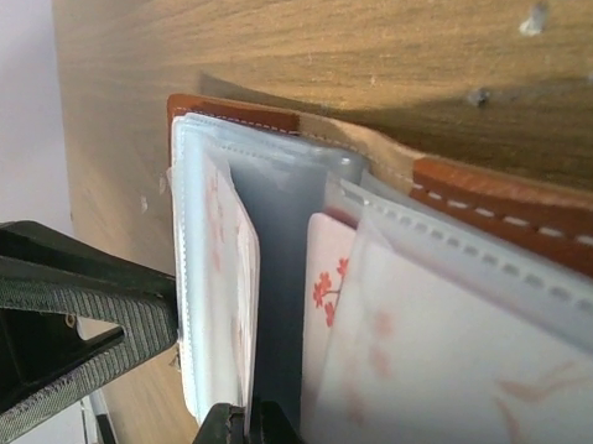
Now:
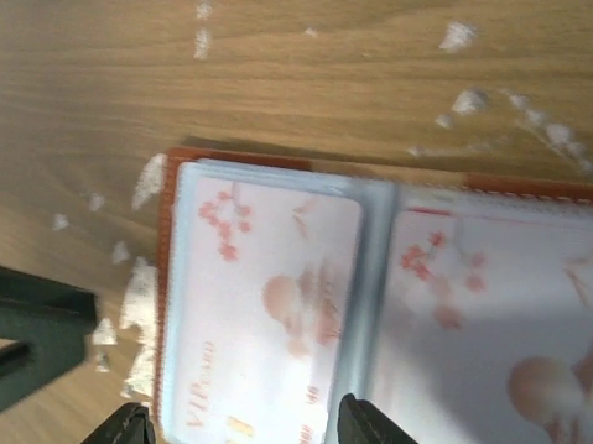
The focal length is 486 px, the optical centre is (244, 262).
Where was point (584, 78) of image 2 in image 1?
out of view
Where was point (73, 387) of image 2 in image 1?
[164, 380]
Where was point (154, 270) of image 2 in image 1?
hidden
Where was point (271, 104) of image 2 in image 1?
[286, 40]
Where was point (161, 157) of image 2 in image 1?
hidden
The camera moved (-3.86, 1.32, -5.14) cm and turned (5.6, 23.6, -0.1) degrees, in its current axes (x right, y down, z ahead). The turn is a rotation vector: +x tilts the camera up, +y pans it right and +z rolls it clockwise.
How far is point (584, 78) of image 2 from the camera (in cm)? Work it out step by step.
Match in image 1: out of view, so can't triangulate
Depth ~ 9.3 cm
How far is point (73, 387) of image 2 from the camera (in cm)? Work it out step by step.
Match in image 1: (164, 380)
Lens distortion: small
Corrected for the turn = (164, 380) rotated by (-5.6, -23.6, 0.1) degrees = (-79, 458)
Shift in x = -79 - 73 = -152 px
Pixels from centre = -79 - 244 = -323 px
Depth = (focal length * move right - pixels from centre * move ahead) / shift = (486 * (-3.86) - (-323) * (-5.14)) / (-152) = (-1875.96 - 1660.22) / (-152) = -3536.18 / (-152) = 23.3 cm
